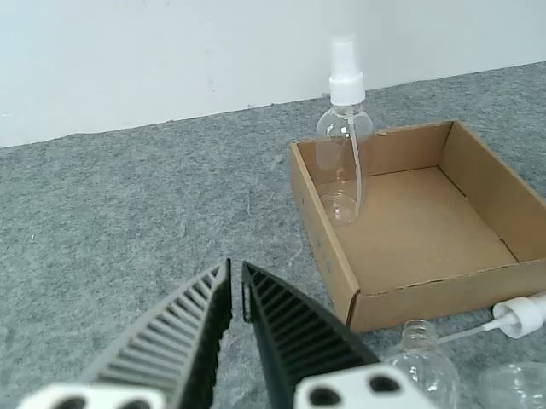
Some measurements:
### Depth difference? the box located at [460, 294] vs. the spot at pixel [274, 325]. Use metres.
0.178

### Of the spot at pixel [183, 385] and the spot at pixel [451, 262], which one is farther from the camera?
spot at pixel [451, 262]

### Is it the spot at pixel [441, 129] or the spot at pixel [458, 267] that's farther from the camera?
spot at pixel [441, 129]

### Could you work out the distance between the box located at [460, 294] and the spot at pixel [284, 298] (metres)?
0.216

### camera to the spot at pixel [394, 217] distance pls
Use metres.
0.392

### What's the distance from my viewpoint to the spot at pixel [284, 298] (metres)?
0.113

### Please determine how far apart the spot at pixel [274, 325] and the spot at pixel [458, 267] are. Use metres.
0.300

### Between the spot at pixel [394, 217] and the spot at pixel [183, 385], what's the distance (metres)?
0.344

